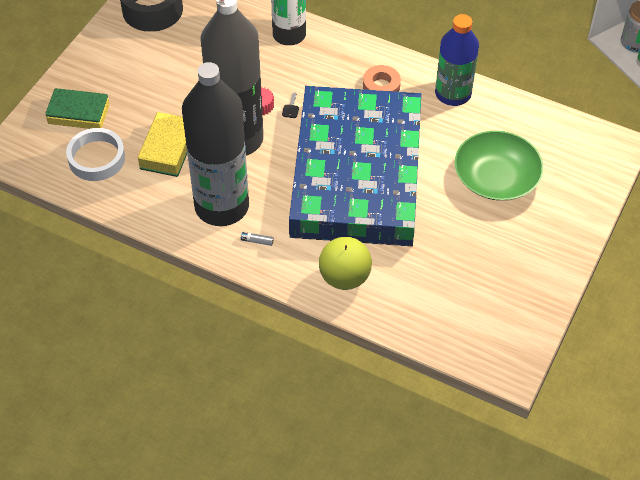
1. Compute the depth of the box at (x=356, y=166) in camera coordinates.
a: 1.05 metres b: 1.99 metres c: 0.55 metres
b: 1.99 metres
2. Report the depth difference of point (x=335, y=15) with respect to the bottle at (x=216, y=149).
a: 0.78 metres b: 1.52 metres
b: 1.52 metres
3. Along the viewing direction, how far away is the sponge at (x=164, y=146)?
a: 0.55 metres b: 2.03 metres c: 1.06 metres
b: 2.03 metres
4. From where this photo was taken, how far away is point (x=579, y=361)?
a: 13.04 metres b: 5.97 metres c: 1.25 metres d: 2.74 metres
d: 2.74 metres
